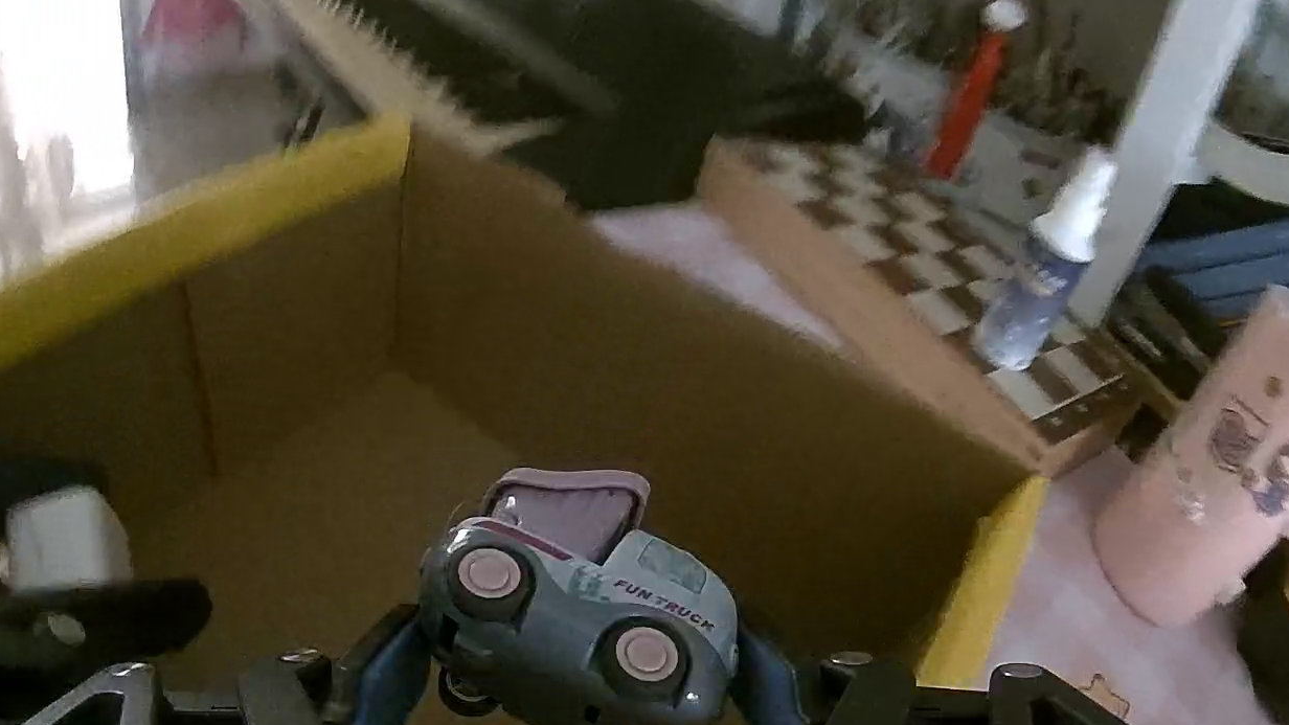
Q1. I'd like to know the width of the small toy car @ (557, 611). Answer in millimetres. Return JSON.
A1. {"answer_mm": 52}

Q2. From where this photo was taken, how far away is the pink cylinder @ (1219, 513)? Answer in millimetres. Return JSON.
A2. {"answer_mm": 268}

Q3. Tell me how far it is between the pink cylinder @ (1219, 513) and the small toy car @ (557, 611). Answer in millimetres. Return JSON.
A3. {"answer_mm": 335}

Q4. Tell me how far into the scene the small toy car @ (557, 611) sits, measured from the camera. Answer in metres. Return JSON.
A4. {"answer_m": 0.120}

